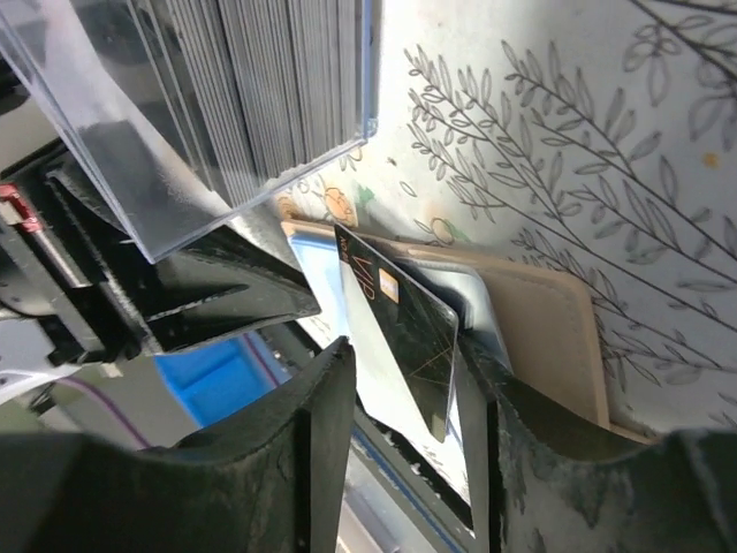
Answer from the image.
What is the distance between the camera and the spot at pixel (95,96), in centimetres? 9.0
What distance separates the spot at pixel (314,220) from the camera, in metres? 0.205
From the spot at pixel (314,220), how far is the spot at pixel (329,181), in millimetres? 34
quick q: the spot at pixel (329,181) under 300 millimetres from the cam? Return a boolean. True
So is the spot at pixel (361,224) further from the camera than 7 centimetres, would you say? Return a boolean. True
